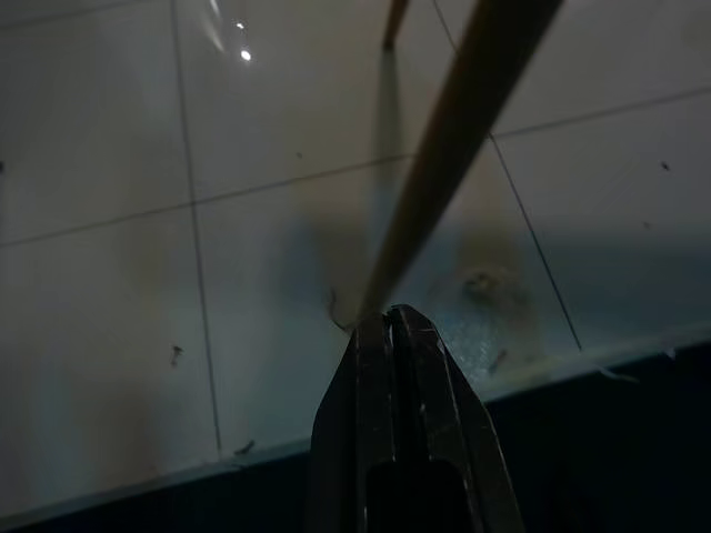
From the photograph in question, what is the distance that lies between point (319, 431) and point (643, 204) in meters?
0.95

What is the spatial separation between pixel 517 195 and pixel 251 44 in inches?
26.11

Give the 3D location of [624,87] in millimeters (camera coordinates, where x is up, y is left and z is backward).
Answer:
(372, -540, -947)

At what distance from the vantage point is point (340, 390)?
0.08 m

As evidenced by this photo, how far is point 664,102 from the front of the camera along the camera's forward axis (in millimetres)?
931

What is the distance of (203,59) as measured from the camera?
1.00 meters

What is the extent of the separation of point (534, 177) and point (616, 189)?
0.497 ft

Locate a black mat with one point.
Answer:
[577, 443]

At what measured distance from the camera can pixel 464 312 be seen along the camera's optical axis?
78.6 cm

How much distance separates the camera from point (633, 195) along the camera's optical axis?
2.824 ft

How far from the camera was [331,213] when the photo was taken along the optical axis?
0.85m

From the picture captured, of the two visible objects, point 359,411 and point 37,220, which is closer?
point 359,411

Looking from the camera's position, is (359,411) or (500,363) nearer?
(359,411)

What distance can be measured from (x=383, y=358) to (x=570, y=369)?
30.09 inches

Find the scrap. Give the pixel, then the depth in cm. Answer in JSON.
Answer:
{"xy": [487, 287], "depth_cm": 80.3}

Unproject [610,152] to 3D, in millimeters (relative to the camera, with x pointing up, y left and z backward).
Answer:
(222, -481, -892)

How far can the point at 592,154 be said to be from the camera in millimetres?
890

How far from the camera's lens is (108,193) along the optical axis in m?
0.88

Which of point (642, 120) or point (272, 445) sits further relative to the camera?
point (642, 120)
